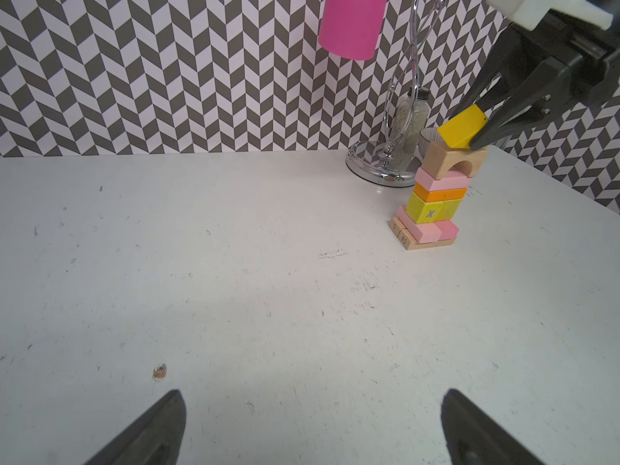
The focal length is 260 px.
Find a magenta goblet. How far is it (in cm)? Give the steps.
Position in the image: (348, 28)
Opposite edges: (321, 19), (379, 32)
Size in pixels = √((379 − 321)² + (32 − 19)²) = 59 px
Physical size ≈ 8.0 cm
Distance = focal length × physical size / size in pixels = 260 × 8.0 / 59 = 35.3 cm
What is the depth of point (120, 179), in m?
0.382
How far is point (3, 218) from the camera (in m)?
0.299
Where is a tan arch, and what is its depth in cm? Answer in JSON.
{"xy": [438, 161], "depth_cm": 29.6}
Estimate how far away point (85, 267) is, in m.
0.263
